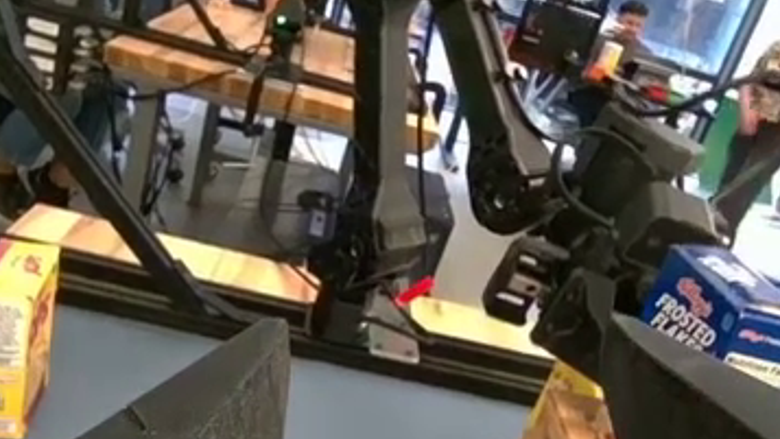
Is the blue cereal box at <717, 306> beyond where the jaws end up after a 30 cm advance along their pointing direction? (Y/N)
N.
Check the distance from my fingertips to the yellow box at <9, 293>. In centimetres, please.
Estimated at 42.5 cm.
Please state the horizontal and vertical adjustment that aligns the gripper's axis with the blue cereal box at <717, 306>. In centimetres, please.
Move the gripper 13.8 cm right and 8.8 cm down.
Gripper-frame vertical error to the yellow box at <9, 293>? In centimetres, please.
The up/down move of the end effector in its own frame that lines it up with the yellow box at <9, 293> is 13.5 cm down.
